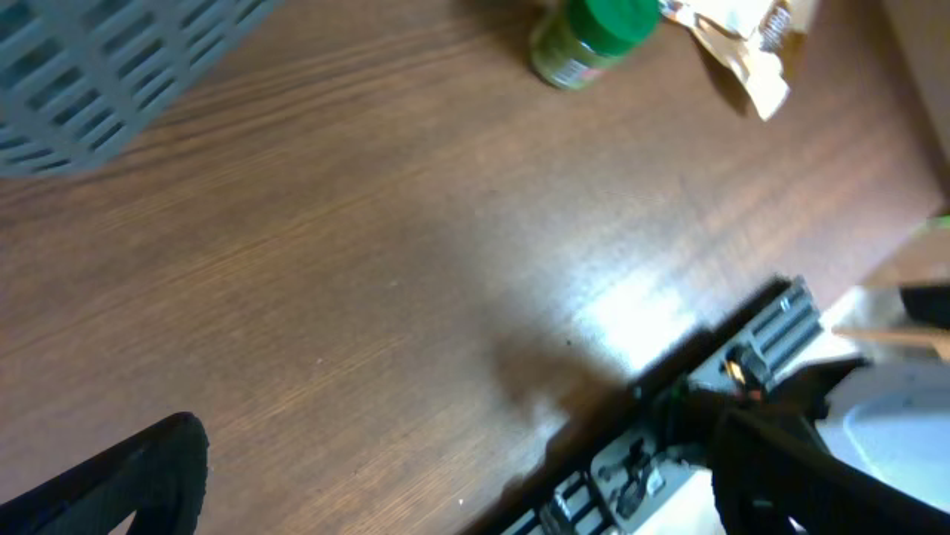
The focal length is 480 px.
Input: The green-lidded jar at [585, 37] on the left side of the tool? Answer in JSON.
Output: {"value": false}
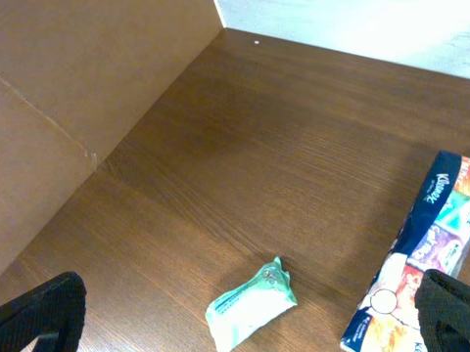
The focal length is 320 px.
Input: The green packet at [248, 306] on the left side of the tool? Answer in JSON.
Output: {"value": true}
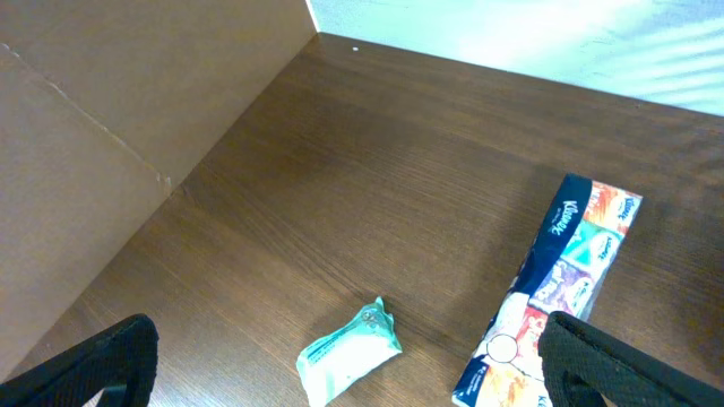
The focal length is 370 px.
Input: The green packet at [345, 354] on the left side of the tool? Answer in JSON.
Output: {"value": true}
